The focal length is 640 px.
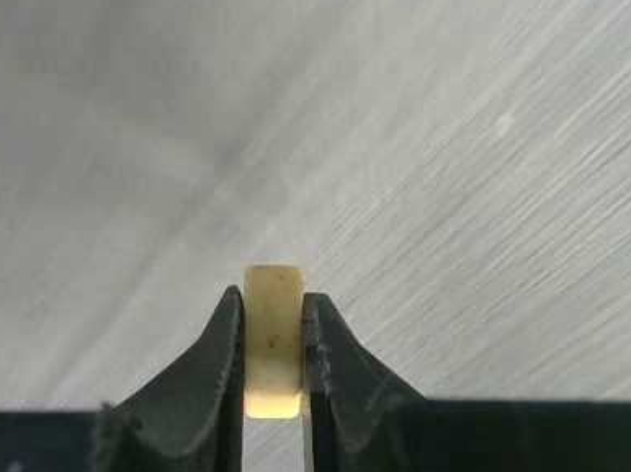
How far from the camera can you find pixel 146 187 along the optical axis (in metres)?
0.17

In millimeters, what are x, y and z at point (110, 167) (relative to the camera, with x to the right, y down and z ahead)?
(-52, -18, 162)

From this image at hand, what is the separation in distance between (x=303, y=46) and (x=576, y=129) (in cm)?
7.8

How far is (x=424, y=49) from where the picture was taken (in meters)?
0.15

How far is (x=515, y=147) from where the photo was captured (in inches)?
6.85

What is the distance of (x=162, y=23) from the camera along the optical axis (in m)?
0.14

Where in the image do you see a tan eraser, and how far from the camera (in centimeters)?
(273, 340), 12.8 centimeters

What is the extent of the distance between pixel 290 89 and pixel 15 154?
7.0cm

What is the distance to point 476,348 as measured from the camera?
9.34 inches

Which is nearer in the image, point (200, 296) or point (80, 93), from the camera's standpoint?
point (80, 93)

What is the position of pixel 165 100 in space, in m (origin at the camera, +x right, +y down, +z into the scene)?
(-0.036, -0.032, 0.150)

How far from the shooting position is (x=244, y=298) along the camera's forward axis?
133 millimetres

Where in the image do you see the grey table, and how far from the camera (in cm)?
(456, 71), 15.5 cm

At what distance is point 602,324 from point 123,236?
171mm

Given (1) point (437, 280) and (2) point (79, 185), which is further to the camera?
(1) point (437, 280)

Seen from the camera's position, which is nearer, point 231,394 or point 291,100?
point 231,394

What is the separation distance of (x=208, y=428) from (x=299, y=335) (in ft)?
0.19

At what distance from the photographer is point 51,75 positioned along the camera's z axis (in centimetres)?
14.2

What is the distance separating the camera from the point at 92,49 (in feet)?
0.46
